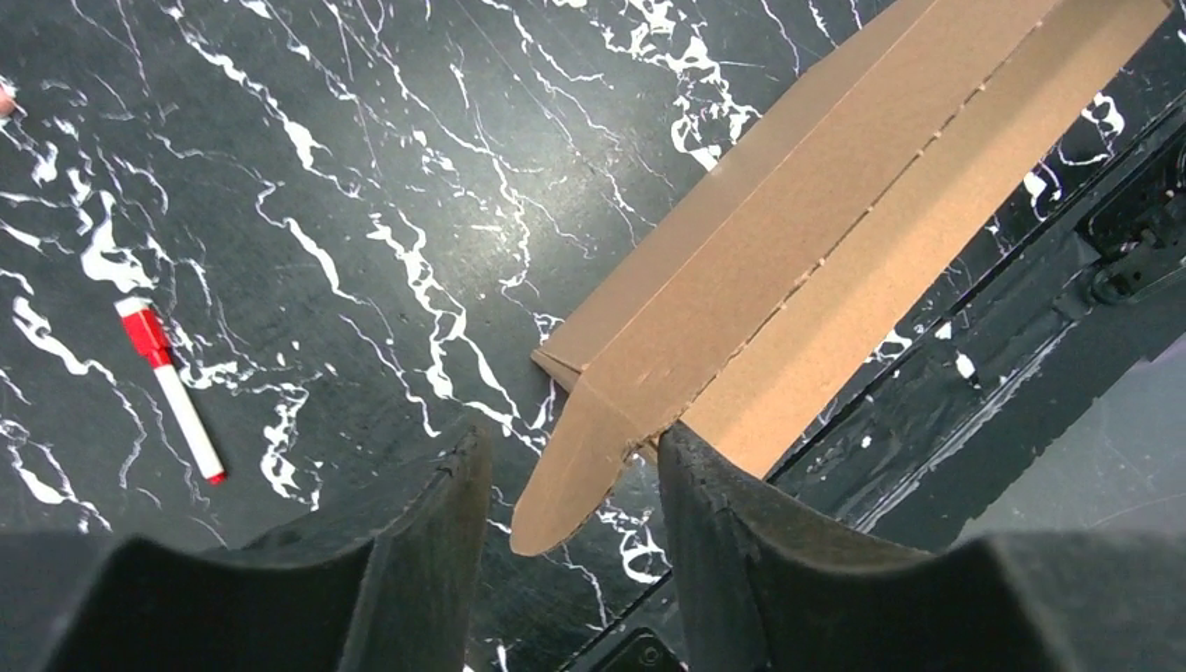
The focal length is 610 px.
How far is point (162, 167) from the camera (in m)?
0.341
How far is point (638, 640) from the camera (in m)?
0.388
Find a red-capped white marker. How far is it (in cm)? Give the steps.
Location: (141, 322)
Endpoints: (128, 297), (220, 481)
Span in the image = √((220 - 128)² + (481 - 297)²) = 206 px
Physical span ≈ 11.6 cm
Depth = focal length · physical span / span in the image = 610 · 11.6 / 206 = 34.3 cm
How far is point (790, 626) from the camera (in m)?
0.053
